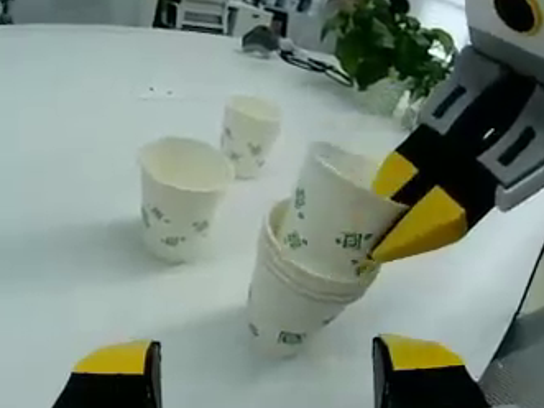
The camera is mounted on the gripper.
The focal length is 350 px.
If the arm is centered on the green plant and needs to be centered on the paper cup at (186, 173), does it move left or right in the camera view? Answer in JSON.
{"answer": "left"}
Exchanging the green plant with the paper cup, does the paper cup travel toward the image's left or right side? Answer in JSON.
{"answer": "right"}
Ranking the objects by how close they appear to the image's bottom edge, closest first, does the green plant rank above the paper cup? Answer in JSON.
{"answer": "no"}
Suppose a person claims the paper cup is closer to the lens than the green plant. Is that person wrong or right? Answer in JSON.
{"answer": "right"}
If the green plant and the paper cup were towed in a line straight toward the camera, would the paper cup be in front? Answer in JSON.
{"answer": "yes"}
